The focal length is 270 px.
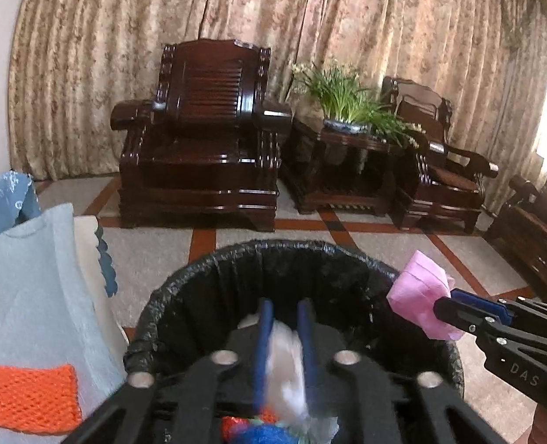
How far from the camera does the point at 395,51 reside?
5.543ft

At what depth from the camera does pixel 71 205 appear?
1.275 ft

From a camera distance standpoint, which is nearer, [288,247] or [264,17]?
[288,247]

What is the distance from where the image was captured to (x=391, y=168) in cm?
158.9

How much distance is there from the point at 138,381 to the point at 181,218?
54.85 inches

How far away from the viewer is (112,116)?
3.224 feet

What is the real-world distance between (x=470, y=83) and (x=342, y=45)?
142.9 centimetres

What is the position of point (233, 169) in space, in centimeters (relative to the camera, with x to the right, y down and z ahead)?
(-18.3, -23.7, 119.9)

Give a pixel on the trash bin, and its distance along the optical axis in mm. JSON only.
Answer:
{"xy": [177, 278], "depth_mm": 274}

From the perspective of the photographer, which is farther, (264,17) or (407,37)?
(407,37)

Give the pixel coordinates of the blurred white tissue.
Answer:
(289, 371)

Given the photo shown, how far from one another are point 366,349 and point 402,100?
2084mm

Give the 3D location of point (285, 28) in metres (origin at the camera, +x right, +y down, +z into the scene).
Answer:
(0.072, -1.387, 1.561)

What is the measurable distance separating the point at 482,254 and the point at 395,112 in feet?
4.145

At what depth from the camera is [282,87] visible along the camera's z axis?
1738 mm

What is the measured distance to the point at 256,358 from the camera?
0.079 metres

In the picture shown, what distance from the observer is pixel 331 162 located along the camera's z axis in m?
2.111

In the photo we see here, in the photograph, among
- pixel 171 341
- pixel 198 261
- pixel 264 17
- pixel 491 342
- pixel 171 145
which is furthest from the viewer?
pixel 264 17

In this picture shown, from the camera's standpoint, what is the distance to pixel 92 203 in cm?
142.5

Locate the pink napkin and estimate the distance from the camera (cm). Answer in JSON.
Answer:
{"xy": [419, 293], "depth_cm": 16.5}
